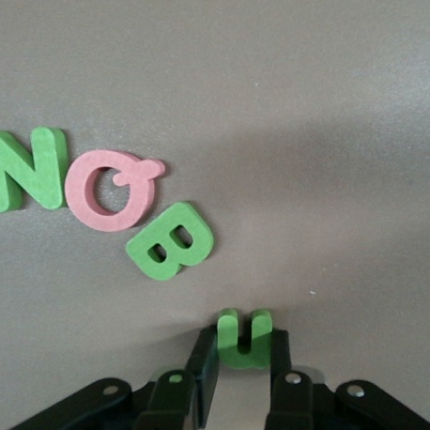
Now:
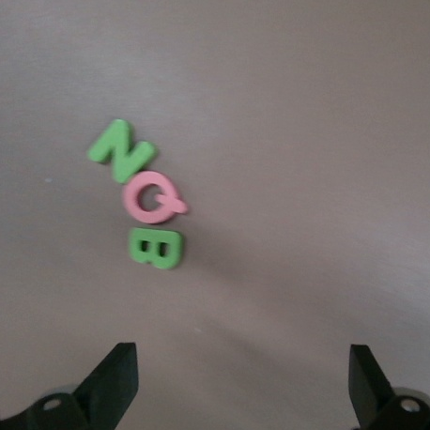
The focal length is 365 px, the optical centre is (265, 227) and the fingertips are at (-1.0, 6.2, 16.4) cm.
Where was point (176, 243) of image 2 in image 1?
[190, 213]
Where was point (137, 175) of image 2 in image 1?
[68, 175]
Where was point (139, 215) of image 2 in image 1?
[117, 222]
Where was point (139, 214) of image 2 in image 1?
[116, 221]
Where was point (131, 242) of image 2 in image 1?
[141, 261]
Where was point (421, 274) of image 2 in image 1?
out of view
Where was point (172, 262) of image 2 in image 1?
[208, 239]
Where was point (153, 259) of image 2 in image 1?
[183, 257]
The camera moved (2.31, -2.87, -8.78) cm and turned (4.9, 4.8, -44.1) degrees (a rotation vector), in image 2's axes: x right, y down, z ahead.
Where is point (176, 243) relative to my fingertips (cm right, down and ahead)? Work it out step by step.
Match in image 1: (190, 213)
Lens distortion: small
Corrected for the turn = (190, 213) rotated by (-4.9, -4.8, 44.1) degrees = (181, 181)
Parallax in y = 181 - 243 = -62 px
Pixels from centre = 181 - 227 = -46 px
Depth = (focal length * move down - pixels from centre * move ahead) / parallax = (365 * (-2.87) - (-46) * (-8.78)) / (-62) = (-1047.55 - 403.88) / (-62) = -1451.43 / (-62) = 23.4 cm
Right of the camera = (x - centre x) * depth / focal length = (176 - 265) * 23.4 / 365 = -5.7 cm
Down from the camera = (y - centre y) * depth / focal length = (243 - 227) * 23.4 / 365 = 1.0 cm
Offset = (right, down, depth) - fingertips = (-5.7, 1.0, 23.4) - (-1.0, 6.2, 16.4) = (-4.7, -5.2, 7.0) cm
Would the fingertips close on that exact spot? no
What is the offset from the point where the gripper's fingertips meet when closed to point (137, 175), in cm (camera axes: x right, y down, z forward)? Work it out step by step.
Match in image 1: (68, 175)
Lens distortion: small
Corrected for the turn = (68, 175) rotated by (-4.9, -4.8, 44.1) degrees = (119, 67)
Parallax in y = 67 - 175 = -108 px
Pixels from centre = 67 - 227 = -160 px
Depth = (focal length * move down - pixels from centre * move ahead) / parallax = (365 * (-2.87) - (-160) * (-8.78)) / (-108) = (-1047.55 - 1404.8) / (-108) = -2452.35 / (-108) = 22.7 cm
Right of the camera = (x - centre x) * depth / focal length = (137 - 265) * 22.7 / 365 = -8.0 cm
Down from the camera = (y - centre y) * depth / focal length = (175 - 227) * 22.7 / 365 = -3.2 cm
Offset = (right, down, depth) - fingertips = (-8.0, -3.2, 22.7) - (-1.0, 6.2, 16.4) = (-7.0, -9.4, 6.3) cm
Would the fingertips close on that exact spot? no
